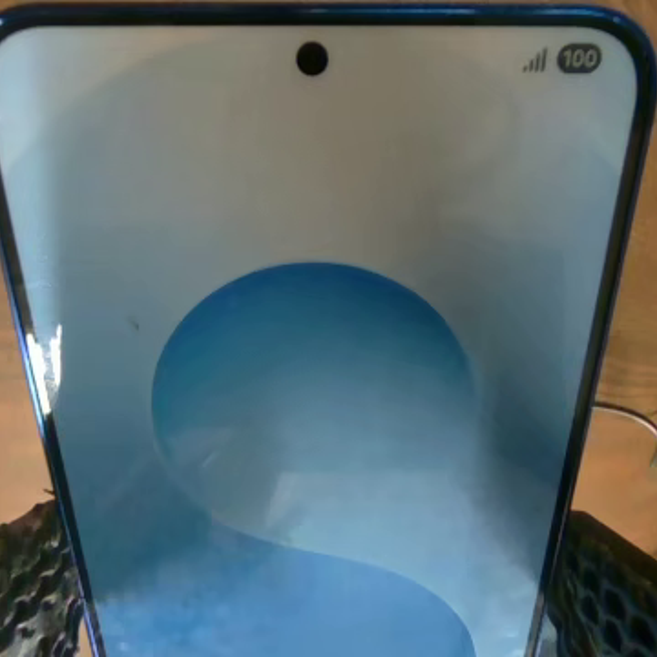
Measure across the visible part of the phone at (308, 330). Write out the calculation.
Actual span ≈ 7.3 cm
Edges: (19, 330), (606, 330)
Apparent span = 606 − 19 = 587 px
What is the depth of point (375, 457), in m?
0.082
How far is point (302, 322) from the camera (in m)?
0.073
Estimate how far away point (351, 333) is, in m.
0.074
